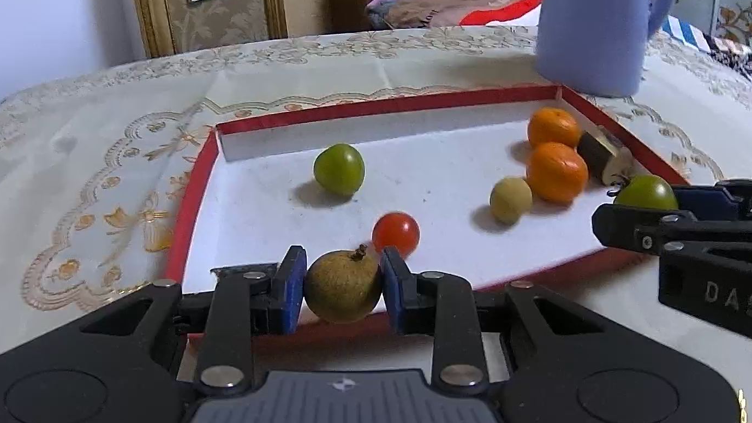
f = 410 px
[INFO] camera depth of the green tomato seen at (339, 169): 26.6 centimetres.
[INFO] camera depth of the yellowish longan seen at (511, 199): 23.3 centimetres.
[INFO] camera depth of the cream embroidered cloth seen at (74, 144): 37.9 centimetres.
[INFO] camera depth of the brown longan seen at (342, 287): 12.8 centimetres.
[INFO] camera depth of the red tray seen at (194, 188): 24.9 centimetres.
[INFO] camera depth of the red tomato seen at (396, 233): 21.7 centimetres.
